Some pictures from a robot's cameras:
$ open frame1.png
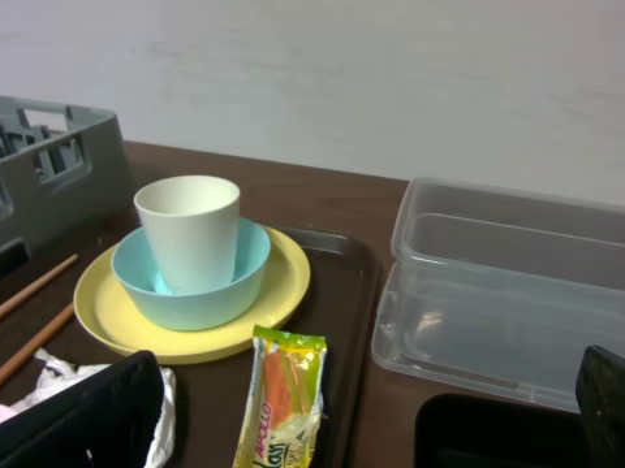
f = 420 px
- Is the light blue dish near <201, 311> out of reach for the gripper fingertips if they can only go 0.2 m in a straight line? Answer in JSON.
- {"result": true}
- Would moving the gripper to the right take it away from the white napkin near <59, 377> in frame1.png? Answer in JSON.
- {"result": true}
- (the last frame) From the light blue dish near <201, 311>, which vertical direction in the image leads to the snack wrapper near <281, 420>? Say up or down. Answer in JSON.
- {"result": "down"}
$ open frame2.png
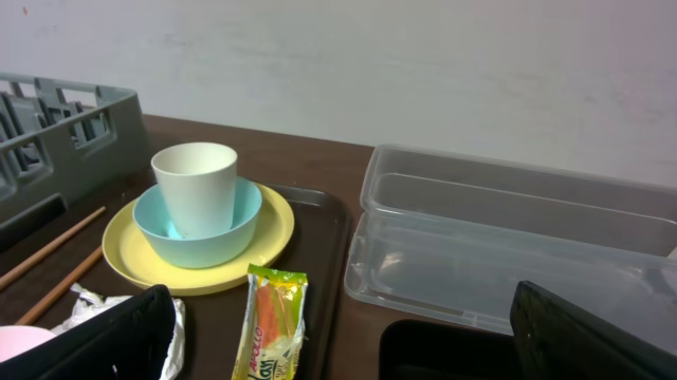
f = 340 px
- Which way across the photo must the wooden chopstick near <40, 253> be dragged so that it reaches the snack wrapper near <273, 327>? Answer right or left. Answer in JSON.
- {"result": "right"}
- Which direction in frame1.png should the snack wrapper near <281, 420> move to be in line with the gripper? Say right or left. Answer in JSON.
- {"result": "right"}
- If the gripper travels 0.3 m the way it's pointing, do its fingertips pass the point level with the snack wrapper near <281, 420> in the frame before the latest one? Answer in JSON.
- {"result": true}
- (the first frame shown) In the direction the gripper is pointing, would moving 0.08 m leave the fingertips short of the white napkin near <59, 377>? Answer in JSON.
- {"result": true}
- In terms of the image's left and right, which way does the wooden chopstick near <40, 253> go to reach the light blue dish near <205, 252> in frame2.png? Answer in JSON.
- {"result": "right"}
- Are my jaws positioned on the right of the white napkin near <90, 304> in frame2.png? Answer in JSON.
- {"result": true}
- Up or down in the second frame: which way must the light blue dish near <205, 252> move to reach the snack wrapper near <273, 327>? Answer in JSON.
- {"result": "down"}
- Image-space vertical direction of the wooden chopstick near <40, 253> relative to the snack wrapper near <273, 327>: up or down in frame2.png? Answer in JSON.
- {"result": "up"}
